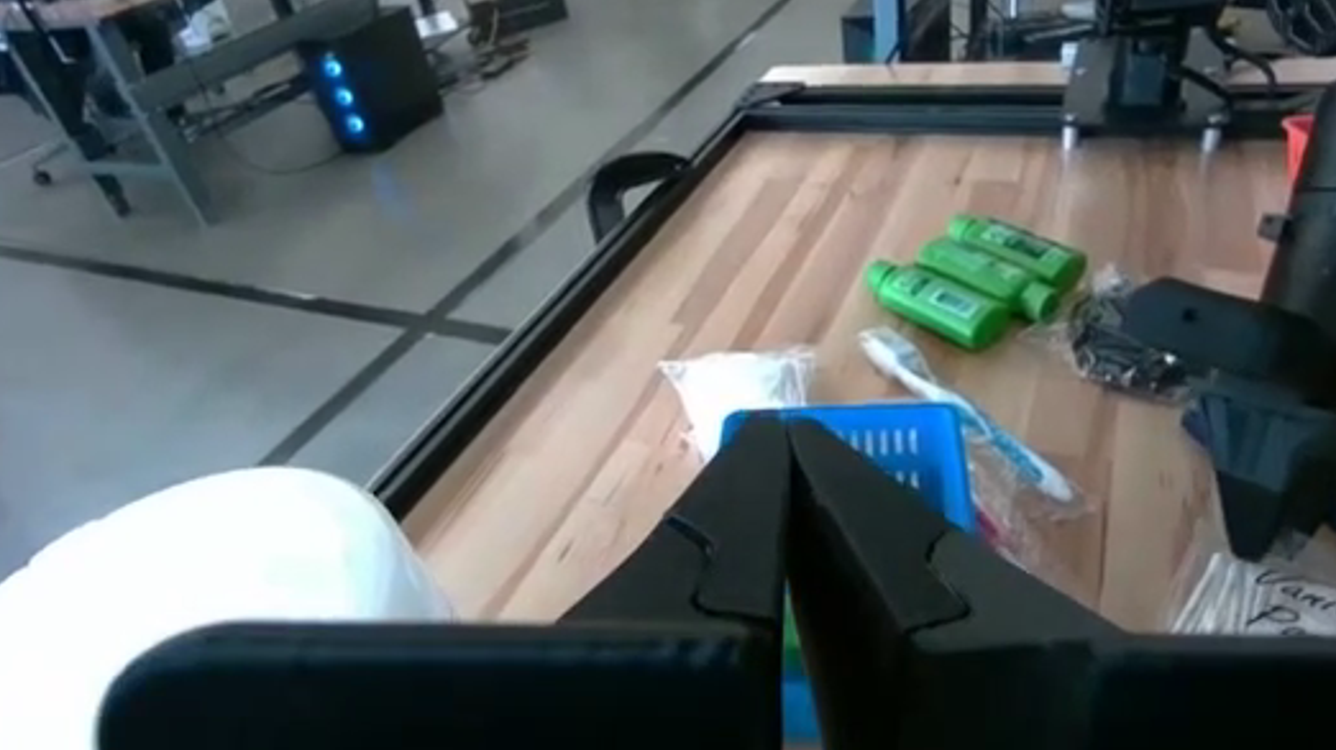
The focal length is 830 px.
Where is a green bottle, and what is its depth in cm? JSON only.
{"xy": [968, 318], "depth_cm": 50.9}
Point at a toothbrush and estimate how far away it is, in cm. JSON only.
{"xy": [894, 354], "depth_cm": 50.8}
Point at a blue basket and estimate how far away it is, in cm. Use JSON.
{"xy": [907, 433], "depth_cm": 40.9}
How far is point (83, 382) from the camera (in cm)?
254.1
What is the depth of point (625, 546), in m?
0.44
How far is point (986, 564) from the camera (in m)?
0.07
